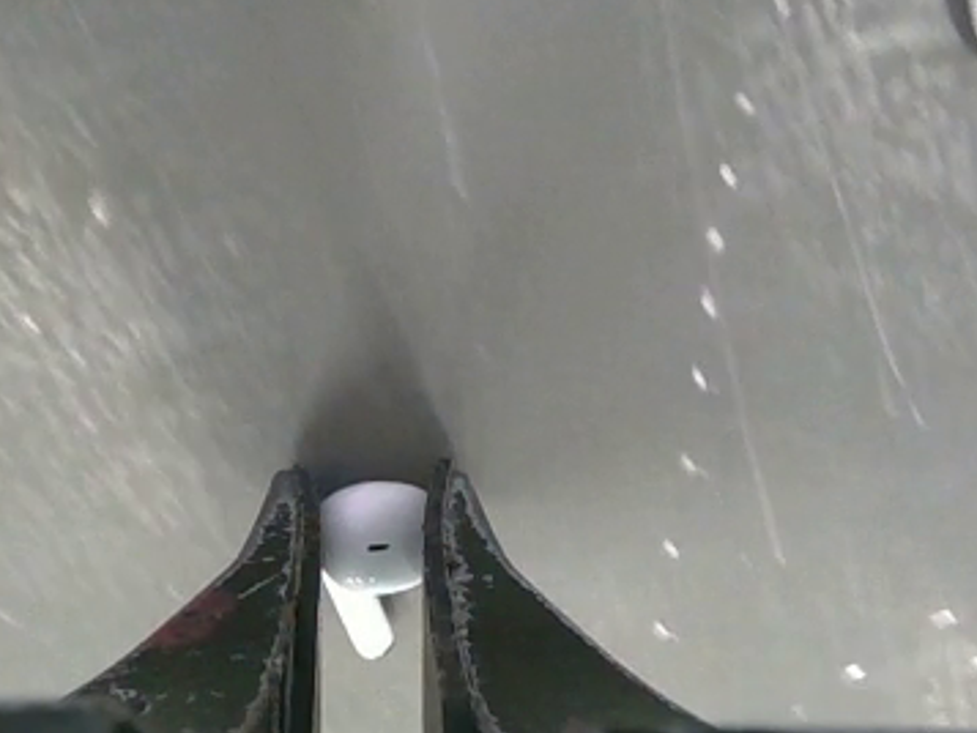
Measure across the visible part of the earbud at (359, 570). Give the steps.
Actual size ≈ 1.0 cm
Edges: (321, 570), (422, 570)
Size in the image = 422 - 321 = 101 px
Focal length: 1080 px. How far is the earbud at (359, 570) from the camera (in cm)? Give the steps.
Distance = focal length × actual size / size in the image = 1080 × 1.0 / 101 = 10.7 cm
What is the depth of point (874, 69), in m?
0.123
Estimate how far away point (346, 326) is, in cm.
14.2
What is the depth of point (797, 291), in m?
0.136
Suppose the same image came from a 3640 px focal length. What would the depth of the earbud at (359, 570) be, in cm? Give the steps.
Distance = focal length × actual size / size in the image = 3640 × 1.0 / 101 = 36.0 cm
